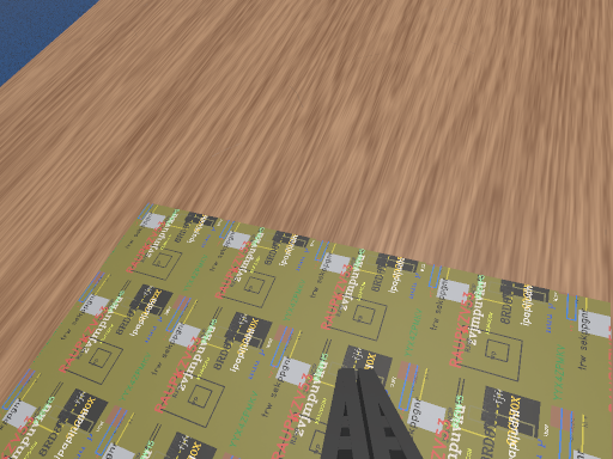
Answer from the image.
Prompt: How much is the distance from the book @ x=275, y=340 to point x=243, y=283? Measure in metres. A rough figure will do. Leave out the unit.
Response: 0.03

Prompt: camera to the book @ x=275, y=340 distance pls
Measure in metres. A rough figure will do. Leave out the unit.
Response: 0.17

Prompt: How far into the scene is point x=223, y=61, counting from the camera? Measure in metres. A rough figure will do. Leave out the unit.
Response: 0.33

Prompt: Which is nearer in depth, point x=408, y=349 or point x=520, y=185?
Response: point x=408, y=349

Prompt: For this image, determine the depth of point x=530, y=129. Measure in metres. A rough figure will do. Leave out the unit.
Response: 0.23

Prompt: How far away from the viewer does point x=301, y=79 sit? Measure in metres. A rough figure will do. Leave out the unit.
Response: 0.30

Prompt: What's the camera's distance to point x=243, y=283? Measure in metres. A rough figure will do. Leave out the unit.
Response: 0.19

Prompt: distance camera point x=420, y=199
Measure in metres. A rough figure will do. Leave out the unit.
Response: 0.22

